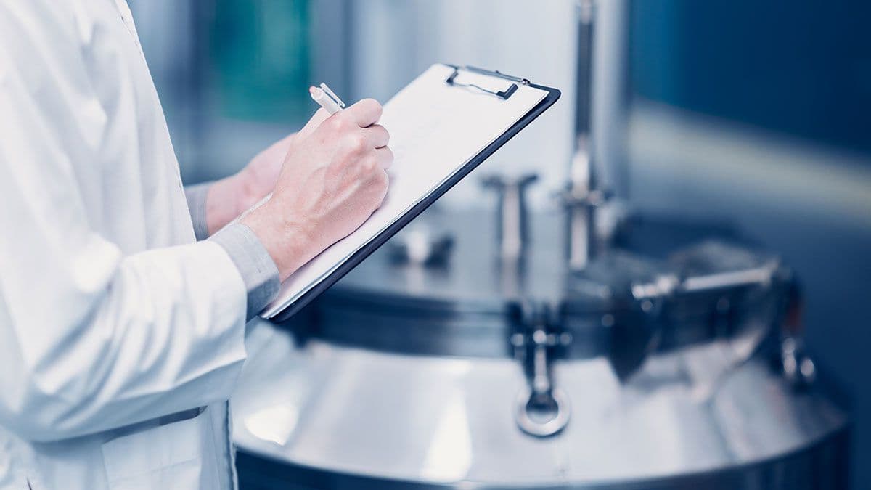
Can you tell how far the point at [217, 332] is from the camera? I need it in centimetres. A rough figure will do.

About 103 centimetres

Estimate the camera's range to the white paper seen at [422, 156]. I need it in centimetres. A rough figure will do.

About 117 centimetres

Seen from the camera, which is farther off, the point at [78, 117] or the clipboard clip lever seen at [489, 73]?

The clipboard clip lever seen at [489, 73]

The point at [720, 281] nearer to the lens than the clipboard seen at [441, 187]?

No

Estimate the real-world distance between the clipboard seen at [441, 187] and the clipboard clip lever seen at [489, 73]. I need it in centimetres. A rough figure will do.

About 16 centimetres

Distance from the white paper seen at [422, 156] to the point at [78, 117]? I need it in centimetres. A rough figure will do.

About 31 centimetres

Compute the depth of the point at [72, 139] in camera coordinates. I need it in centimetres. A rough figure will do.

About 99 centimetres

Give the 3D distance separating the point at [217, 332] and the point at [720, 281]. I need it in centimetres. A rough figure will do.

About 60 centimetres

